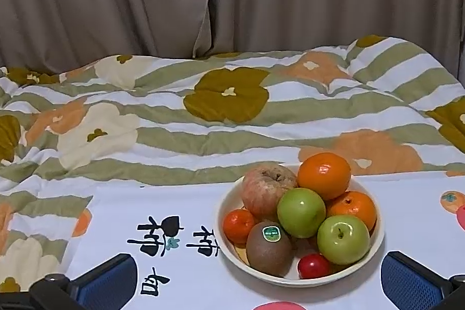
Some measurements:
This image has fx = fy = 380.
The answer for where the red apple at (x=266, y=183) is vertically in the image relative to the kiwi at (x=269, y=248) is up.
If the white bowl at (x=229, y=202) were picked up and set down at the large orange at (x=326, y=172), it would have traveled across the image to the right.
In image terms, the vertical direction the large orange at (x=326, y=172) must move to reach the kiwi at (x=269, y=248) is down.
